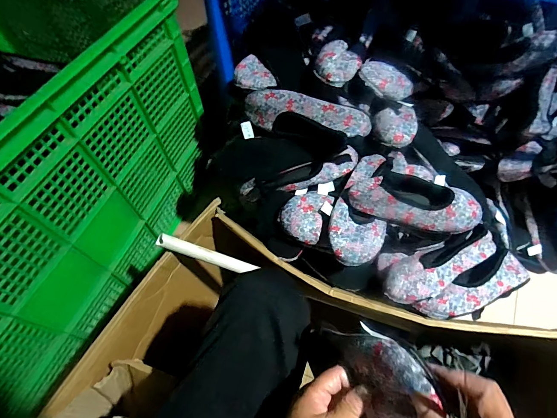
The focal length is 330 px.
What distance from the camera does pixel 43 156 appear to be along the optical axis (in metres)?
0.564

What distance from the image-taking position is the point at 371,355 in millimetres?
312

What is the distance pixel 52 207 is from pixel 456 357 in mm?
845

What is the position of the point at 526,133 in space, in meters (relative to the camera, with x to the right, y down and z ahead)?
(0.564, -0.171, 0.688)

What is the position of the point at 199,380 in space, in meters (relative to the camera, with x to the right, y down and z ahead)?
(-0.090, 0.199, 0.389)

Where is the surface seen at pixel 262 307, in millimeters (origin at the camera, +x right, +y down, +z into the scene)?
(-18, 124, 412)

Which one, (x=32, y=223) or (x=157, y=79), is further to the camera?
(x=157, y=79)

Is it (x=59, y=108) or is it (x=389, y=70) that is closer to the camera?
(x=59, y=108)

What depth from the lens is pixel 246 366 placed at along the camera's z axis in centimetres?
39.2

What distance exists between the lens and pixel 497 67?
786mm

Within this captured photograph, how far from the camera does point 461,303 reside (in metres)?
0.569

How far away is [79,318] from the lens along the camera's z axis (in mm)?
722

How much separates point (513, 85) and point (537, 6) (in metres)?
0.219

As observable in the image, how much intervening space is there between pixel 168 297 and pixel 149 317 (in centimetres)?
5.0

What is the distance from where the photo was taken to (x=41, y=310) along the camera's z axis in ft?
2.085

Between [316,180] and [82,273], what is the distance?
20.06 inches

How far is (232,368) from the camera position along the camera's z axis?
392 millimetres

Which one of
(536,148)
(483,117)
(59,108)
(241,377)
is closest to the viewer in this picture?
(241,377)

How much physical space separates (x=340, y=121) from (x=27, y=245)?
22.78 inches

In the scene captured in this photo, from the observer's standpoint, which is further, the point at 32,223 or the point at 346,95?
the point at 346,95

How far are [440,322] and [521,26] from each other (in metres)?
0.766

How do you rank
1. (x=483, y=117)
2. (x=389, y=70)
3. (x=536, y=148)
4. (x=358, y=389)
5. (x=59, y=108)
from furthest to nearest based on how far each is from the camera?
(x=483, y=117) > (x=536, y=148) > (x=389, y=70) > (x=59, y=108) > (x=358, y=389)

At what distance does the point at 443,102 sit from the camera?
734 mm
